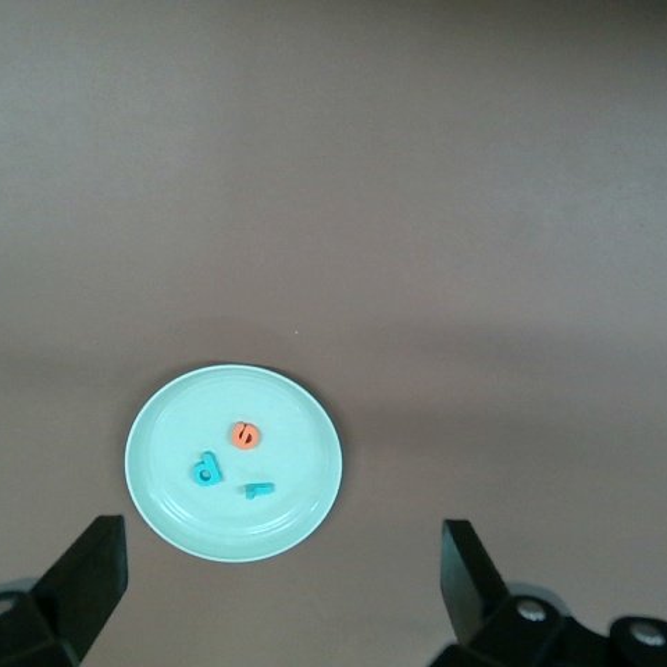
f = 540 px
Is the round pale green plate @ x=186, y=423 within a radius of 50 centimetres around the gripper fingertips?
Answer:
Yes
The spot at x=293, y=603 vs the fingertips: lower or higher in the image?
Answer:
Lower
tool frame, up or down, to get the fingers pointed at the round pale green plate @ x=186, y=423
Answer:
Down
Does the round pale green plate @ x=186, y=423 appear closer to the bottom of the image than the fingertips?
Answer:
No
